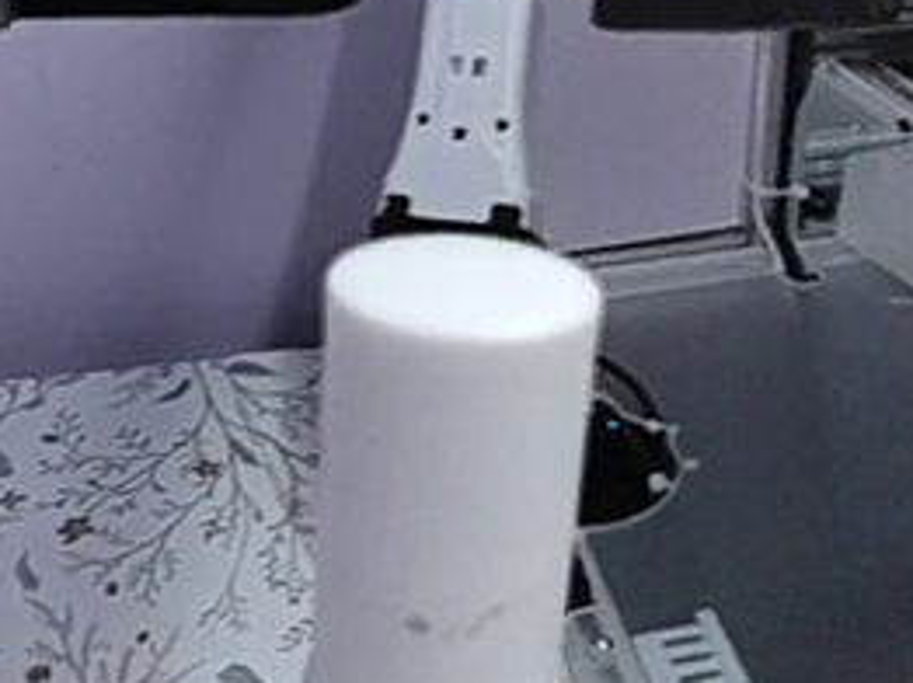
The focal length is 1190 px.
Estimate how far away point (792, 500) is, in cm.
54.5
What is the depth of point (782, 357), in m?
0.660
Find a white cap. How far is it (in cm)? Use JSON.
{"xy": [461, 339], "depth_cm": 5.9}
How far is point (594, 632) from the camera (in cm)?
47.6
